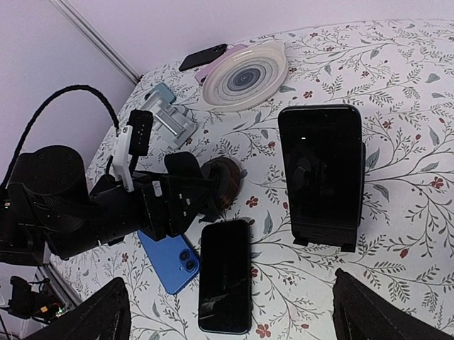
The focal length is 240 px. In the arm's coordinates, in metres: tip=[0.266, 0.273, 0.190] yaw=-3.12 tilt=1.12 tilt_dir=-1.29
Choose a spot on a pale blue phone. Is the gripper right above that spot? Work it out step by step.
Pale blue phone: at (174, 260)
Where the gripper would land: (310, 300)
Gap right in the image ≈ -0.186 m
Gap up in the image ≈ 0.070 m
Image right, in the arm's axes = (cos(yaw), sin(yaw)) = (cos(-3.12), sin(-3.12)) = (-1.000, -0.022)
Image up, in the arm's axes = (-sin(yaw), cos(yaw)) = (0.022, -1.000)
Move = gap right · image right + gap up · image up = -0.186 · (-1.000, -0.022) + 0.070 · (0.022, -1.000) = (0.188, -0.066) m
Goal = tip + move = (0.266, 0.273) + (0.188, -0.066) = (0.454, 0.207) m
Length of the move = √(0.188² + (-0.066)²) = 0.199 m
Lined up (within 0.02 m)? 0.199 ≥ 0.02, so no
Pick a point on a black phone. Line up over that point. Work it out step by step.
Black phone: at (224, 290)
Where the gripper would land: (310, 300)
Gap right in the image ≈ -0.102 m
Gap up in the image ≈ 0.023 m
Image right, in the arm's axes = (cos(yaw), sin(yaw)) = (cos(-3.12), sin(-3.12)) = (-1.000, -0.022)
Image up, in the arm's axes = (-sin(yaw), cos(yaw)) = (0.022, -1.000)
Move = gap right · image right + gap up · image up = -0.102 · (-1.000, -0.022) + 0.023 · (0.022, -1.000) = (0.103, -0.021) m
Goal = tip + move = (0.266, 0.273) + (0.103, -0.021) = (0.369, 0.252) m
Length of the move = √(0.103² + (-0.021)²) = 0.105 m
Lined up before the move (within 0.02 m)? 0.105 ≥ 0.02, so no
